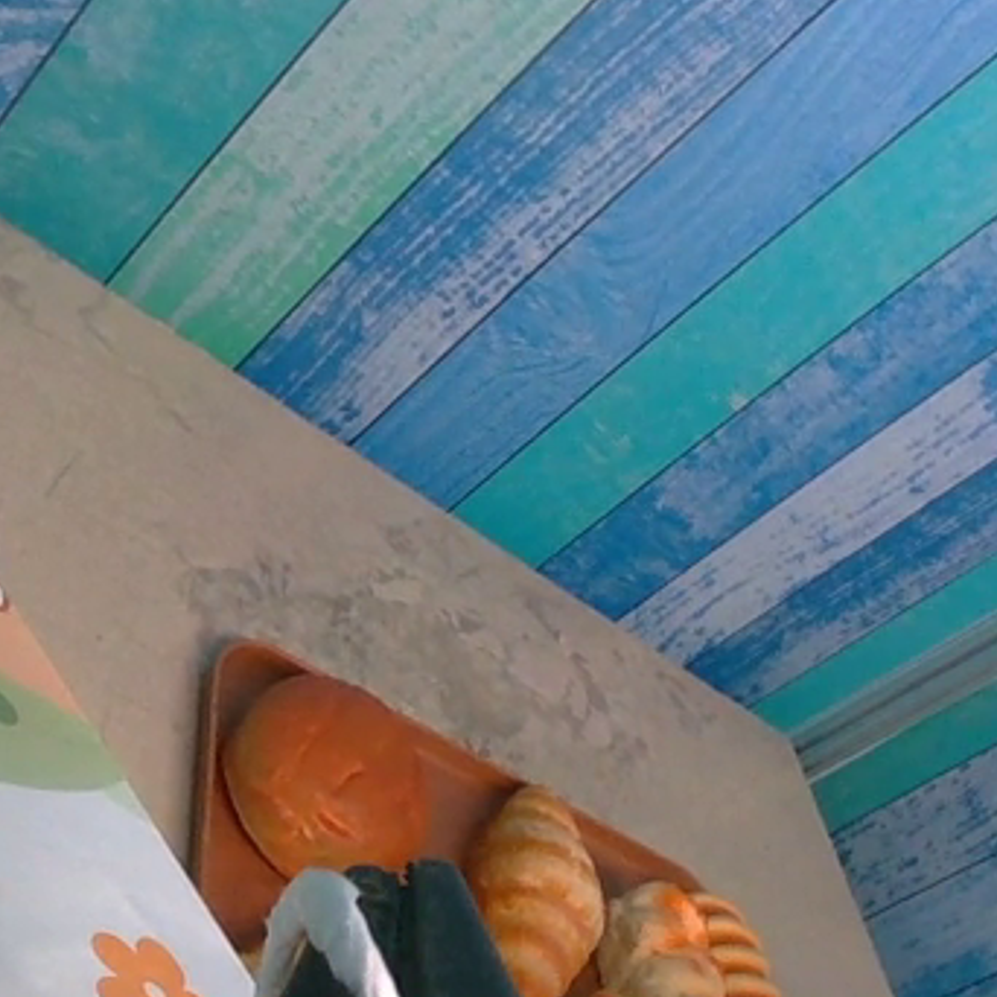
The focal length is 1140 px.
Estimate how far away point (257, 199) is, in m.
0.63
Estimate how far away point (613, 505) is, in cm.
81.5
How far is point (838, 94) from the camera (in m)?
0.62
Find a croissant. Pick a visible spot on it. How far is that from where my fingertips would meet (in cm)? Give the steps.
Where the fingertips would meet: at (397, 924), depth ~ 9.5 cm
Croissant: at (532, 864), depth ~ 51.9 cm
Ahead = object depth - fingertip depth = 51.9 - 9.5 = 42.4 cm
Right of the fingertips ~ 6.4 cm
Down from the fingertips ~ 12.0 cm
Total distance = sqrt(ahead**2 + right**2 + down**2) = sqrt(42.4**2 + 6.4**2 + 12.0**2) = 44.5 cm
